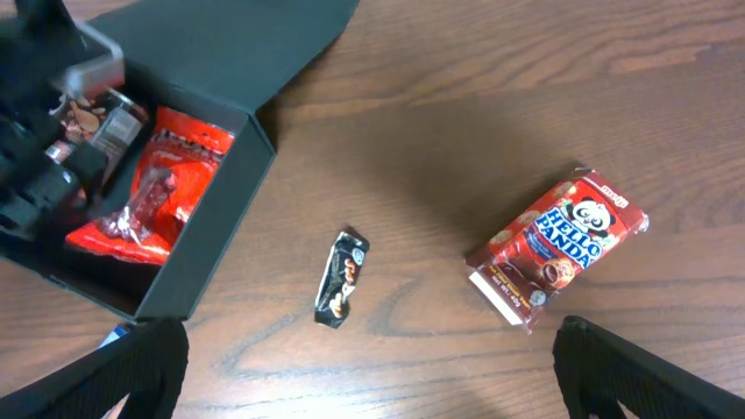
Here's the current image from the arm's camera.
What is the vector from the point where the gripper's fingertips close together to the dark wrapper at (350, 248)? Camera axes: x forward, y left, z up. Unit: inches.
(9.7, 0.6, -0.1)

